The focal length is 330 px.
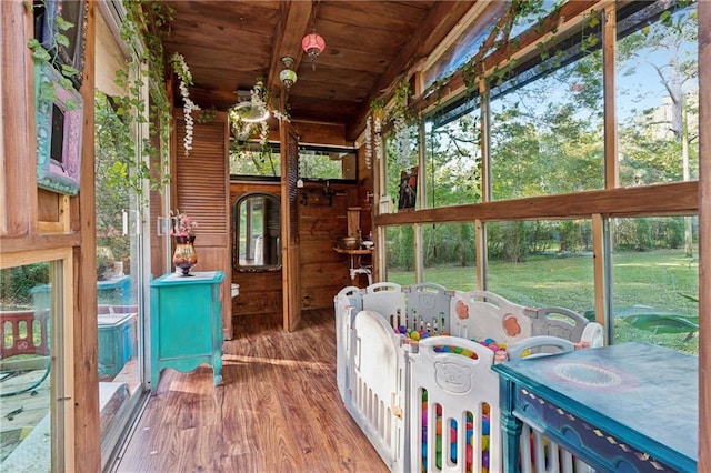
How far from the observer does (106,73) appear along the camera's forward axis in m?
1.79

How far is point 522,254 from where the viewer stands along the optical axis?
1.96m

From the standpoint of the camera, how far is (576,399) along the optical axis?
2.85 ft

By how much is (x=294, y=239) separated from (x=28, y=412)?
10.3 ft

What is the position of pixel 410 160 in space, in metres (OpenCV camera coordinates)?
(0.53, -0.73, 3.20)

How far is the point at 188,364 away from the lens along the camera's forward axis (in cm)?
248

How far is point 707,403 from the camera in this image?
1.57ft

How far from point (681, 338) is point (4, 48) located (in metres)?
2.29

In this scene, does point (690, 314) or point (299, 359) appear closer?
point (690, 314)

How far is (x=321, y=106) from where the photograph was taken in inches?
172

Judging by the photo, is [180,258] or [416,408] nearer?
[416,408]

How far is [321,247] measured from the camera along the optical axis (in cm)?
498

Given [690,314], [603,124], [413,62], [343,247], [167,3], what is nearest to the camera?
[690,314]

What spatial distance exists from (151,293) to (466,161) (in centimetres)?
247

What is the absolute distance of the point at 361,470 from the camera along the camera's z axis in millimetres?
1629

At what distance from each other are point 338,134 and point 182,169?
234 cm

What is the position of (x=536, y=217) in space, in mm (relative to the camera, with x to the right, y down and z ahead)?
(987, -106, 1813)

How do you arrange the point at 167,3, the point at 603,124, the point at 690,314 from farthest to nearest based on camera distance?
the point at 167,3
the point at 603,124
the point at 690,314

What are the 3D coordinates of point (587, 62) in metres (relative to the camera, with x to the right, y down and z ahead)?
(1.09, -0.82, 1.56)

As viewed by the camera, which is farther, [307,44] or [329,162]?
[329,162]

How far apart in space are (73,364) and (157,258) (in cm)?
174

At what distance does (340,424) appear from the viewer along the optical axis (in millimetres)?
2004

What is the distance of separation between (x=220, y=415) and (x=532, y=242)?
2177 mm
